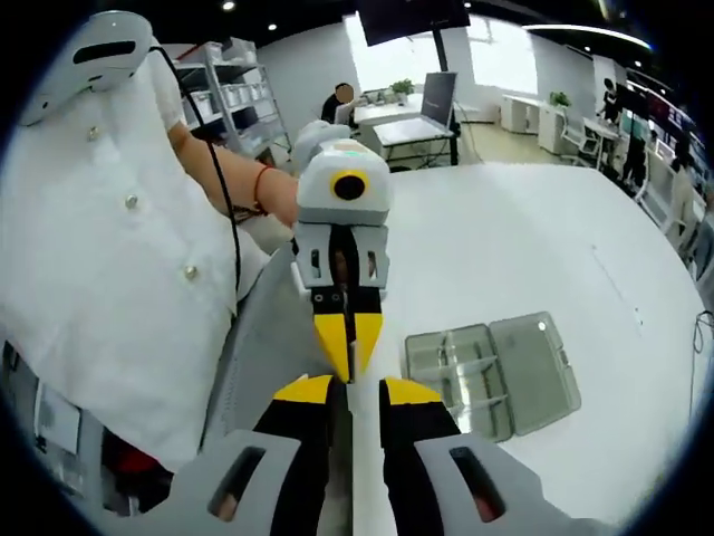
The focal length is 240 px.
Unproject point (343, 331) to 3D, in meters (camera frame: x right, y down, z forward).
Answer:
(-0.010, 0.039, 0.156)

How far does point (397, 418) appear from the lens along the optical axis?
7.2 centimetres

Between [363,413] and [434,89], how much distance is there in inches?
42.45

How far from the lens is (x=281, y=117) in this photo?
3089 millimetres

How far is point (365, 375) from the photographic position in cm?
31.9

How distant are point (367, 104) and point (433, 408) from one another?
3495mm

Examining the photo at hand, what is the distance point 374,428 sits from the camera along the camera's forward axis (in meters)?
0.263

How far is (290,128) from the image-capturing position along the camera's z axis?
3.335m

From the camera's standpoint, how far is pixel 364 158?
0.155m

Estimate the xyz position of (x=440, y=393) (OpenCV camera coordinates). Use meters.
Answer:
(0.110, 0.161, 0.274)

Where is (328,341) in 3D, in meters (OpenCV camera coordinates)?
(-0.020, 0.045, 0.153)

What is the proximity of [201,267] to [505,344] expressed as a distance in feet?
1.231

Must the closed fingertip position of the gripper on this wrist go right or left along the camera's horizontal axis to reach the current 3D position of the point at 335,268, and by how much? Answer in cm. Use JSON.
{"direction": "left", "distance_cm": 2.4}

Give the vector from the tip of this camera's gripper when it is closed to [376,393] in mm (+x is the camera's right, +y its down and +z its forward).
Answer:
(21, 105, 171)

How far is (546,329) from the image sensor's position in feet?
0.863

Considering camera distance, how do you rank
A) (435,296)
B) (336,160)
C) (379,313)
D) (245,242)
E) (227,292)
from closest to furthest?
(336,160)
(379,313)
(227,292)
(245,242)
(435,296)

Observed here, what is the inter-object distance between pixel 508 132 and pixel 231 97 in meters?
4.550

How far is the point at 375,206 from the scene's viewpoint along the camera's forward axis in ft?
0.600

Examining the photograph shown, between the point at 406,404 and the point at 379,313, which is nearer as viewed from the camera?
the point at 406,404

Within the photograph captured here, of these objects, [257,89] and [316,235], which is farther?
[257,89]

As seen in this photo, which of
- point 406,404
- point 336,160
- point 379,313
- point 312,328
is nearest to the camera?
point 406,404

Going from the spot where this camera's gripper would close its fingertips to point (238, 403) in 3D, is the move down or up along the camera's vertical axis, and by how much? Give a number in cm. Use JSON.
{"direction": "down", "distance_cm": 8.0}

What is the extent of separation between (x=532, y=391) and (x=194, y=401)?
38.1 cm

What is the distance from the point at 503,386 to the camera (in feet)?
0.730

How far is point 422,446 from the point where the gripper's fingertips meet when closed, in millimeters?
72

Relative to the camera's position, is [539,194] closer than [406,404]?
No

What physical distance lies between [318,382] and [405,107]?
2639 mm
